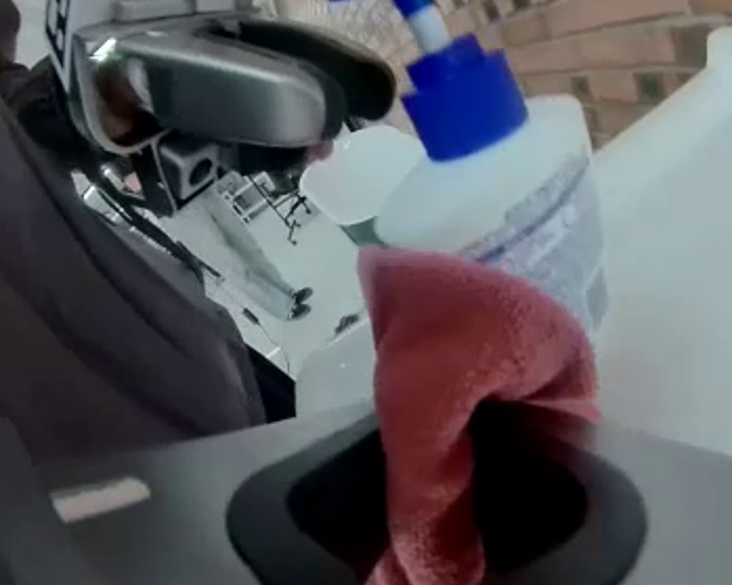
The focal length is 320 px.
### Estimate depth: the red cloth at pixel x=445, y=355. I need it in inches.
3.3 in, roughly.

### Estimate depth: point x=315, y=13. I need it in inches.
66.7 in, roughly.

### Estimate depth: the blue pump at pixel x=466, y=103. I need it in inches.
2.3 in, roughly.

